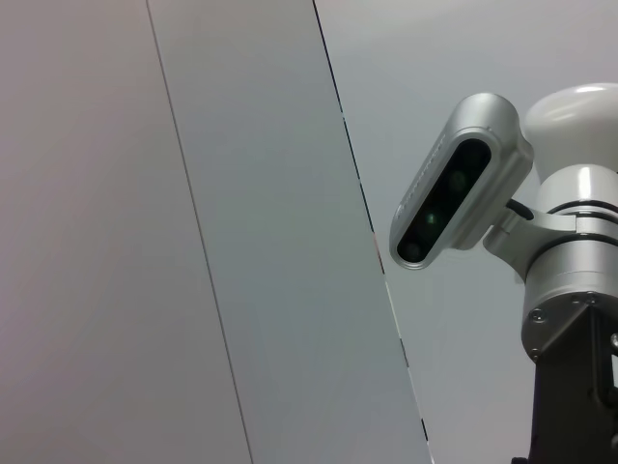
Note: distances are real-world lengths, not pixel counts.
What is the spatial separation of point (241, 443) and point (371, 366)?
291 millimetres

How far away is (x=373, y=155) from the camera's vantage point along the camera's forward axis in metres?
0.87

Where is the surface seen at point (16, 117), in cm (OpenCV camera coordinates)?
(-20.1, -8.2, 41.7)

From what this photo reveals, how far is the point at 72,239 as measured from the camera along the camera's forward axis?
16.93 inches

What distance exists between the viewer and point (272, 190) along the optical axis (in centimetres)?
67.2

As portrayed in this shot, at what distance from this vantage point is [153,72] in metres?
0.55

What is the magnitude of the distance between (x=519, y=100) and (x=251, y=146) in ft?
1.18

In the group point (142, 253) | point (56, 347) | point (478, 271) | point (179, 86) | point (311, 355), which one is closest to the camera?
point (56, 347)

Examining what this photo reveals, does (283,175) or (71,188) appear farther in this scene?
(283,175)

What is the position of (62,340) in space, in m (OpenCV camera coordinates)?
(-0.163, 0.072, 0.404)

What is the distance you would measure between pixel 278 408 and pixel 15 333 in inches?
11.33

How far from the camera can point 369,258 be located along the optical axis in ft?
2.81

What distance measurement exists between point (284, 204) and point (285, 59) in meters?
0.21

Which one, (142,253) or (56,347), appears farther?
(142,253)

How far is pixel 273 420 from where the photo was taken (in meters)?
0.58

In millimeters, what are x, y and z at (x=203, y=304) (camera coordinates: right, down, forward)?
(-89, 63, 529)

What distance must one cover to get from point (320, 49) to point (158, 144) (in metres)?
0.42

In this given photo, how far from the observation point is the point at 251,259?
0.61 m

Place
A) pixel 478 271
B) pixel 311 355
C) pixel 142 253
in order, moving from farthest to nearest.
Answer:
pixel 478 271
pixel 311 355
pixel 142 253

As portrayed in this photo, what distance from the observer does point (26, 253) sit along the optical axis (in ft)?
1.30

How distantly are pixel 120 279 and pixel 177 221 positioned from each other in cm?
8.8

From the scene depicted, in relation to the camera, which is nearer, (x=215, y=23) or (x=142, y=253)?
(x=142, y=253)

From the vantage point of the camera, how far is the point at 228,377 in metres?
0.54
